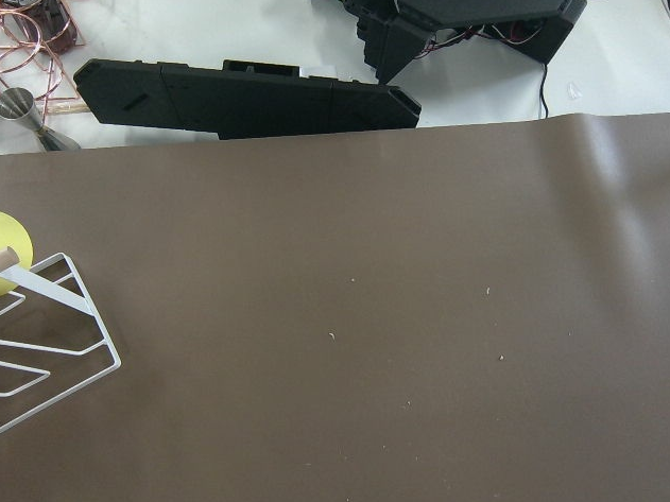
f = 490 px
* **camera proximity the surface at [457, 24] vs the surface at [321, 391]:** surface at [321, 391]
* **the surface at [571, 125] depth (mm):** 598
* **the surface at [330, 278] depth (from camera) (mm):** 525
